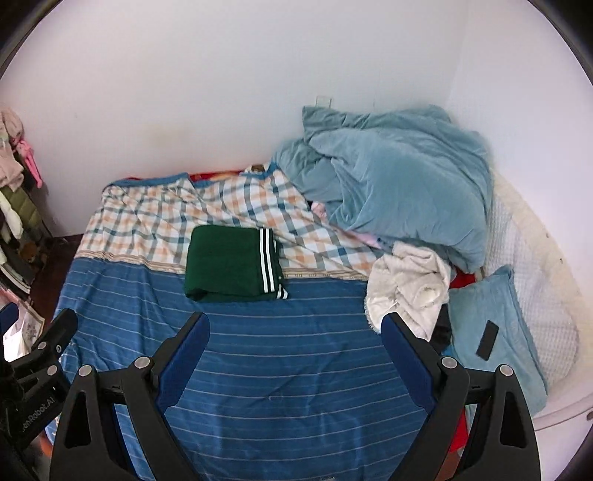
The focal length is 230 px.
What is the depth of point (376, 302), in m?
0.696
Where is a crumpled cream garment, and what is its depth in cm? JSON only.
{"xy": [408, 287], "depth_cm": 65.3}
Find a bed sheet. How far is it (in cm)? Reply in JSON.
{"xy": [297, 370], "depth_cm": 57.4}
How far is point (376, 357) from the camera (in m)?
0.609
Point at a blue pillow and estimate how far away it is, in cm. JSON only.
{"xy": [474, 312], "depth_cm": 62.3}
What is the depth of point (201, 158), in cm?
105.6
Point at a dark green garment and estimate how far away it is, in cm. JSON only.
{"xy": [232, 263], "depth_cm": 70.3}
